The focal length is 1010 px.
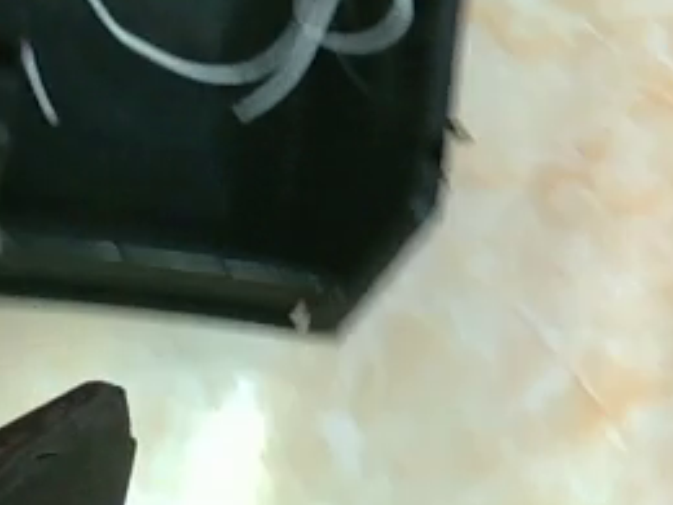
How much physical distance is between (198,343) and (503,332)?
11.8 cm

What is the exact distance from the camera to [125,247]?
27.0 cm

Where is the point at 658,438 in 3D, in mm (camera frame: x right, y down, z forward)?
(135, 78, 414)

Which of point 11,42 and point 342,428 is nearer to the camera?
point 11,42

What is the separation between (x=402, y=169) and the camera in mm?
276

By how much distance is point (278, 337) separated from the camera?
33.8 centimetres

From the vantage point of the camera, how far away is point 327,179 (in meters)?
0.319

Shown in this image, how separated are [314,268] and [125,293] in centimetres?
5.5

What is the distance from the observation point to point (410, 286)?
1.178ft

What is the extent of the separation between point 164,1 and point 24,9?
9.6 cm

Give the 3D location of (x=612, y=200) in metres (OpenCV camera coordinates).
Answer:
(0.110, -0.021, 0.398)

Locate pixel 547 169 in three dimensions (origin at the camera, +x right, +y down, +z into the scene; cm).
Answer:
(8.1, -3.2, 38.4)

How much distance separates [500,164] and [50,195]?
0.532 ft

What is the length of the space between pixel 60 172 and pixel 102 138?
0.052ft

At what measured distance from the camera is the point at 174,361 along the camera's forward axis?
32.2cm

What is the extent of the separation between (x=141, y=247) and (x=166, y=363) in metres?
0.061

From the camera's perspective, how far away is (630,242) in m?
0.403

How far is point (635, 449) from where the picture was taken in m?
0.408

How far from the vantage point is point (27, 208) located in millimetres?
299
